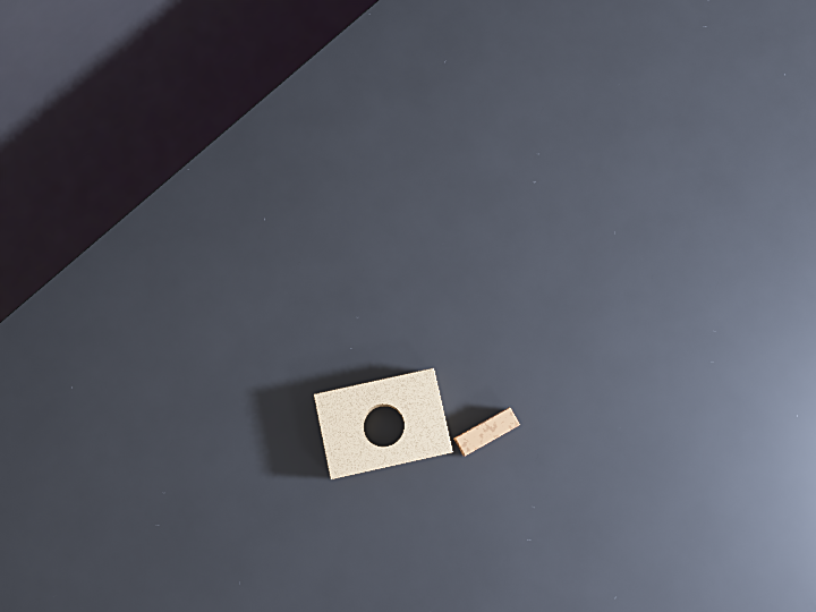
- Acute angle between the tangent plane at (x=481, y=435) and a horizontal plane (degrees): 0
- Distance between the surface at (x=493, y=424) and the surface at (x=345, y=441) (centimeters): 12.7
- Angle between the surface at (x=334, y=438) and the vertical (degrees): 90
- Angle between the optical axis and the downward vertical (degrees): 10
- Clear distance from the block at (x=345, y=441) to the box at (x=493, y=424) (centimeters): 0.5
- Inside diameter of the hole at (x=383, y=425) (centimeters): 3.6
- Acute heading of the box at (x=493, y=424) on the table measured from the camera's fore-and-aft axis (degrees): 60
